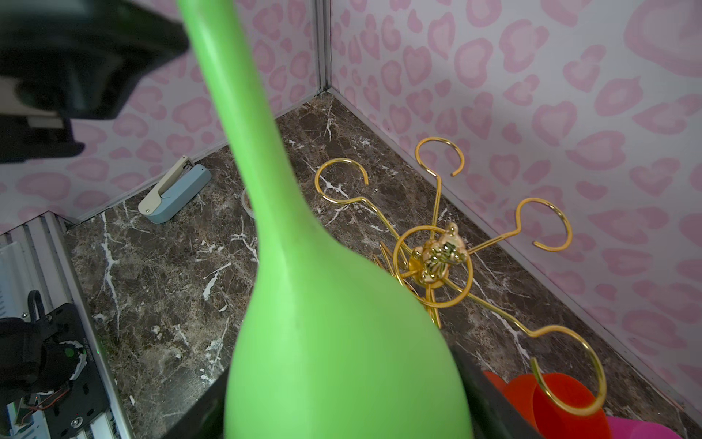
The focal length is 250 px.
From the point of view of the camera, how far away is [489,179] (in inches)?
20.49

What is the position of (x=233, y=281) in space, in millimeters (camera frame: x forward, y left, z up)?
(481, 227, -111)

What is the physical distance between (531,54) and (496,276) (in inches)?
14.62

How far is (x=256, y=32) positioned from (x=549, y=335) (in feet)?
2.816

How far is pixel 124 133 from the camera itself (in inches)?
20.82

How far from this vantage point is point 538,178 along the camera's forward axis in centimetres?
44.3

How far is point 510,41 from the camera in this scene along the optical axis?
0.372 meters

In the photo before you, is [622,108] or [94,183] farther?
[94,183]

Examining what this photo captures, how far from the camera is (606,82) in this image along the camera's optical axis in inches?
12.53

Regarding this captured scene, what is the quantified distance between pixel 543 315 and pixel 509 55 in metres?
0.445

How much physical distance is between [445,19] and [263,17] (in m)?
0.399

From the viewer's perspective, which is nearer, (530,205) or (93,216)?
(530,205)

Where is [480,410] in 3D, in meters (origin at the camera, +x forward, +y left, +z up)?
(0.066, -0.036, -0.048)

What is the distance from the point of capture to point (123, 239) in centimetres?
51.0

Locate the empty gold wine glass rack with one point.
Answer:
[437, 254]

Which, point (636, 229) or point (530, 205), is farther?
point (530, 205)

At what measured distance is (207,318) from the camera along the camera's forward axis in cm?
45.1

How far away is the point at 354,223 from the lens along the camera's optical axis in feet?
1.802
